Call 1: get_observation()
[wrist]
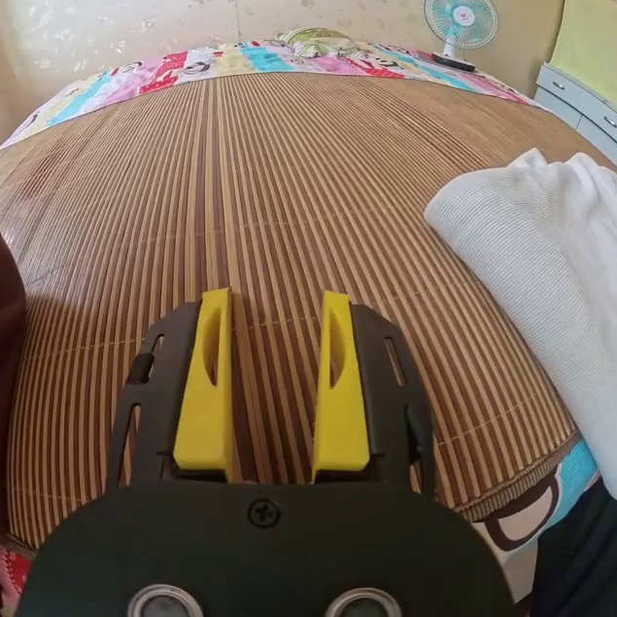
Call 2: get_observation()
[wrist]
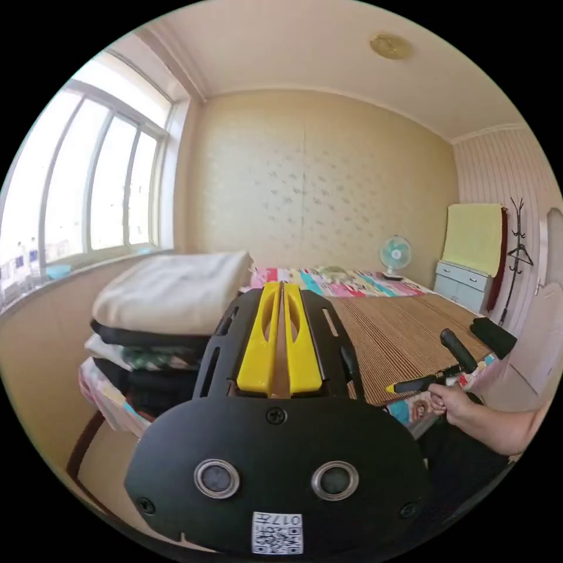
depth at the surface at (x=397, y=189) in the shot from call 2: 191.6 centimeters
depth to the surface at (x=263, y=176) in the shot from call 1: 31.5 centimeters
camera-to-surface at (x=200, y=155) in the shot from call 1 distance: 34.1 centimeters
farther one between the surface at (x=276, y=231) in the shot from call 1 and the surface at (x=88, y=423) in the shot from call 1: The surface at (x=276, y=231) in the shot from call 1
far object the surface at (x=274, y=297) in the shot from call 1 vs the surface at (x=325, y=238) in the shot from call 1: The surface at (x=325, y=238) in the shot from call 1
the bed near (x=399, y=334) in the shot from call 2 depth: 84.1 centimeters
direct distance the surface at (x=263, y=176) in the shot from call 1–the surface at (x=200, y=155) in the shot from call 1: 11.8 centimeters
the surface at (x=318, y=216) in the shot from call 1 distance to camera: 27.9 centimeters
